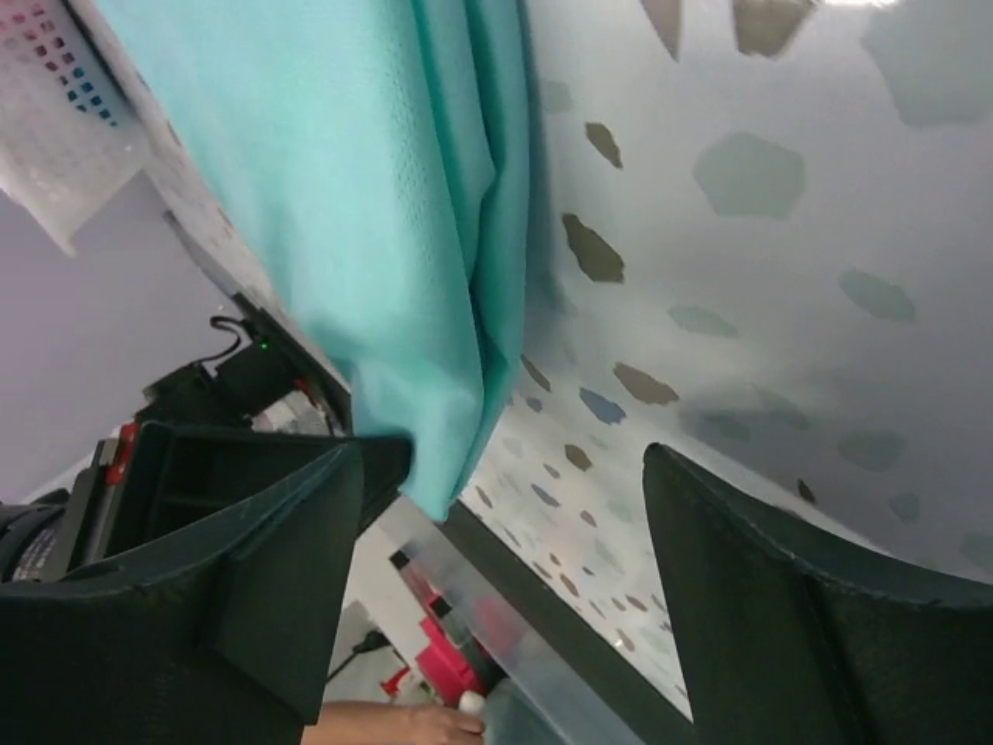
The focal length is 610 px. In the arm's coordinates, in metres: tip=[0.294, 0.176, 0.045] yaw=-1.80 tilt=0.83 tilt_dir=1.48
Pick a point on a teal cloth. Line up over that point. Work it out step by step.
Teal cloth: pixel (391, 179)
Going straight down, the gripper lands at: (609, 367)
Gap right in the picture ~ -0.045 m
Gap up in the picture ~ 0.051 m
Picture right, in the arm's axes = (cos(yaw), sin(yaw)) = (cos(-1.80), sin(-1.80)) = (-0.227, -0.974)
Picture up, in the arm's axes = (-sin(yaw), cos(yaw)) = (0.974, -0.227)
Move = gap right * picture right + gap up * picture up = -0.045 * (-0.227, -0.974) + 0.051 * (0.974, -0.227) = (0.060, 0.032) m
Goal = tip + move = (0.294, 0.176) + (0.060, 0.032) = (0.354, 0.208) m
Distance to move = sqrt(0.060**2 + 0.032**2) = 0.068 m
Lined up already (within 0.02 m)? 0.068 >= 0.02, so no
